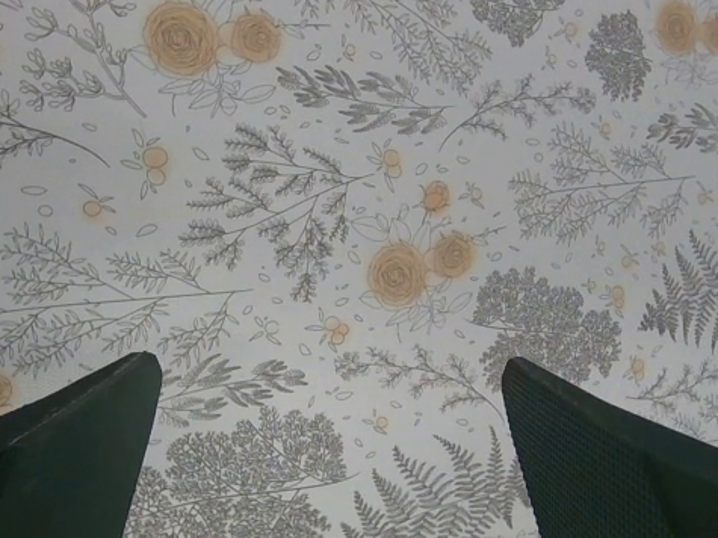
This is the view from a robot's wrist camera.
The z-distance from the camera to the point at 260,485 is thirty-four centimetres.
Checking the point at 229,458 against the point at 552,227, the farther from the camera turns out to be the point at 552,227.
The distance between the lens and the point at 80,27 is thirty centimetres.
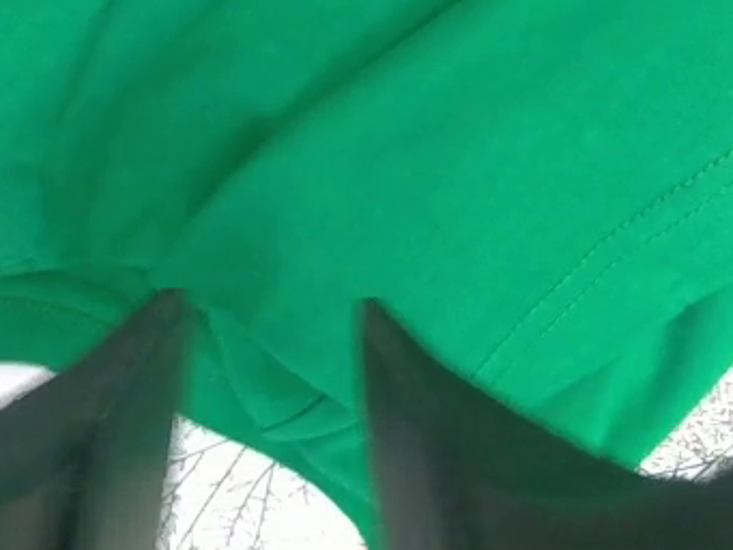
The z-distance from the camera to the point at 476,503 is seven centimetres.
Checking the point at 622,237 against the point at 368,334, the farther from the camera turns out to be the point at 622,237.
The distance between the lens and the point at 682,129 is nineteen centimetres.
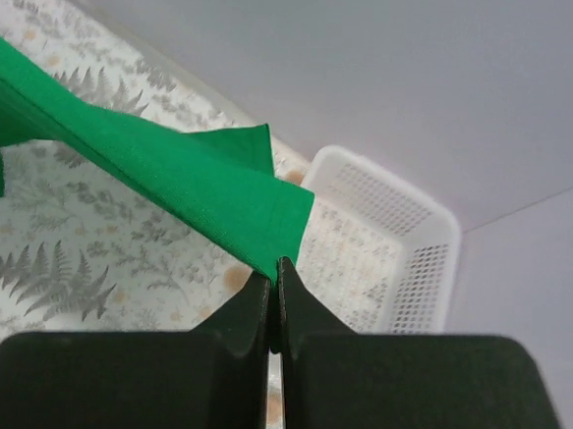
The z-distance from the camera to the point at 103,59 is sixty-three centimetres.
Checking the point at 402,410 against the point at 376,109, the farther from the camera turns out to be the point at 376,109.
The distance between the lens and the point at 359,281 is sixty-four centimetres.
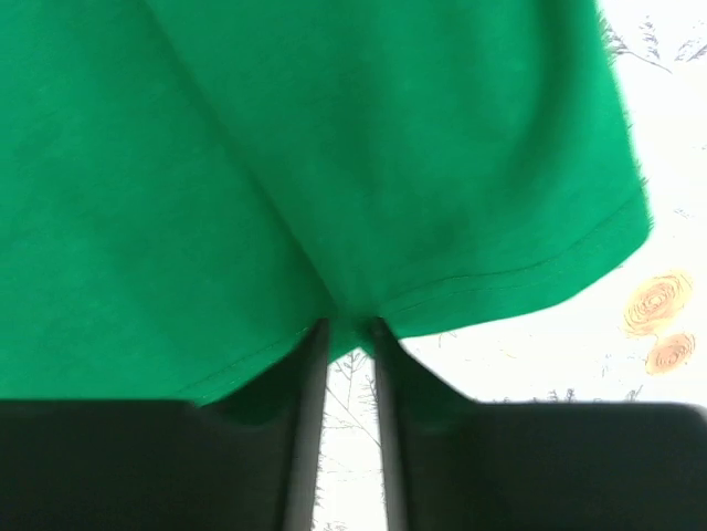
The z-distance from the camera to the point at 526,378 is twenty centimetres.
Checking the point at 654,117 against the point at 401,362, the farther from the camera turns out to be the point at 654,117.
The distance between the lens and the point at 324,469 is twenty centimetres.
